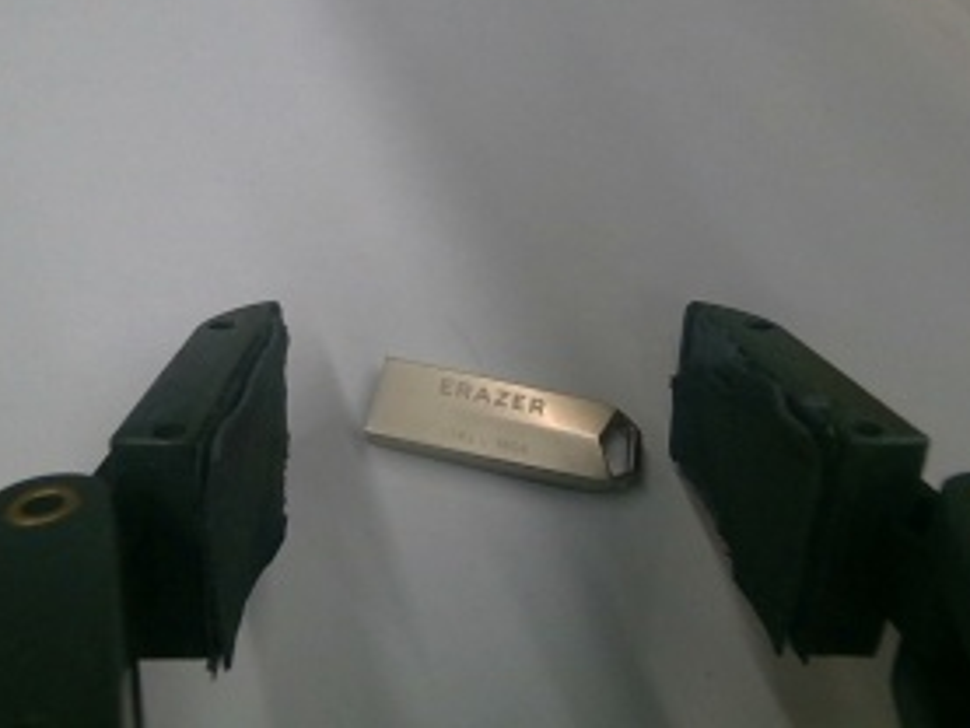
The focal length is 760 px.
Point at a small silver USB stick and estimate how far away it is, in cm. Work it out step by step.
Pixel: (502, 421)
Opposite edges: (374, 397), (640, 457)
Span in the image = √((640 - 374)² + (457 - 397)²) = 273 px
Physical span ≈ 3.9 cm
Depth = focal length · physical span / span in the image = 760 · 3.9 / 273 = 10.9 cm
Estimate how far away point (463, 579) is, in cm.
10.1
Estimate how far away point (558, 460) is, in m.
0.106
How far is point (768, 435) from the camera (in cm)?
7.6
